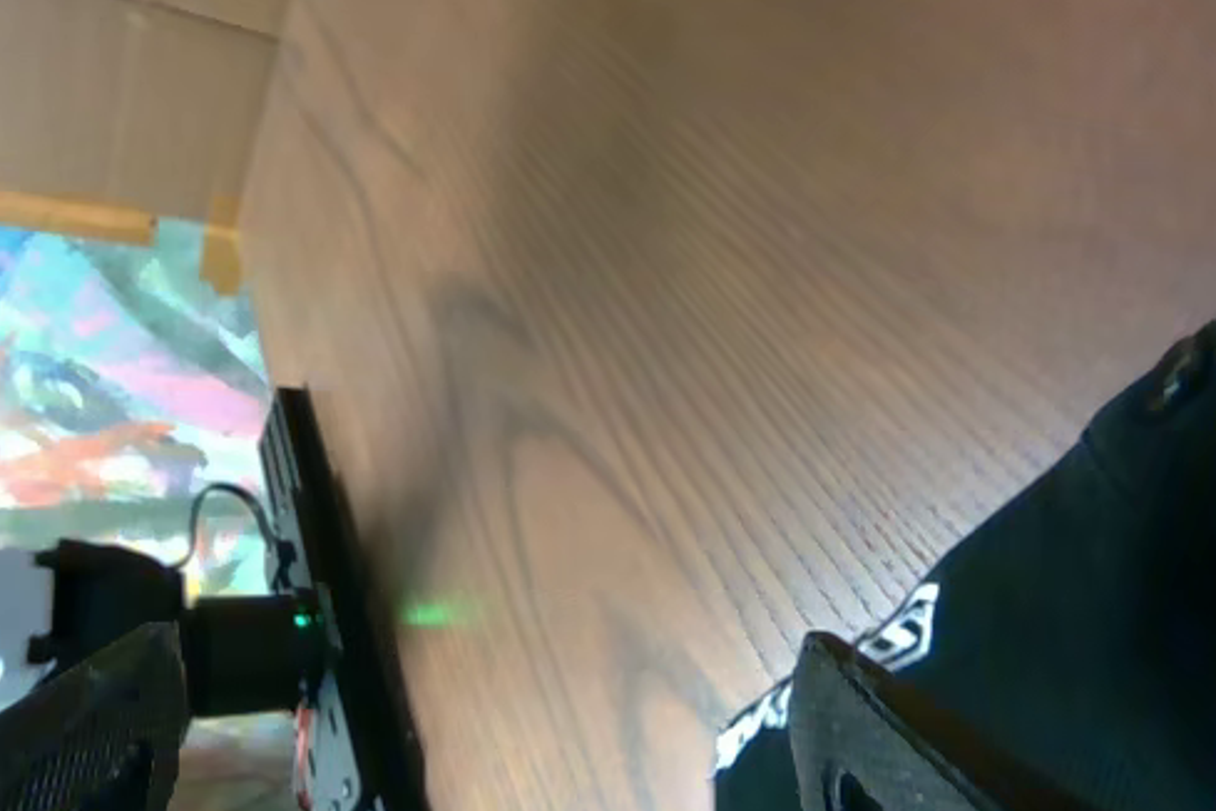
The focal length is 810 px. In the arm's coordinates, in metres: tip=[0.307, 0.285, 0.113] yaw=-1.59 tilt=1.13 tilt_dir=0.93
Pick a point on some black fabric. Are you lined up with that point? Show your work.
Black fabric: at (1107, 660)
Spot straight below the gripper: (939, 631)
Error right in the image ≈ 0.027 m
Error up in the image ≈ 0.001 m
Image right, in the arm's axes = (cos(yaw), sin(yaw)) = (cos(-1.59), sin(-1.59)) = (-0.019, -1.000)
Image up, in the arm's axes = (-sin(yaw), cos(yaw)) = (1.000, -0.019)
Move = error right × image right + error up × image up = 0.027 × (-0.019, -1.000) + 0.001 × (1.000, -0.019) = (0.000, -0.027) m
Target = tip + move = (0.307, 0.285) + (0.000, -0.027) = (0.307, 0.258) m
Length of the move = √(0.000² + (-0.027)²) = 0.027 m
Lined up (within 0.02 m)? 0.027 ≥ 0.02, so no
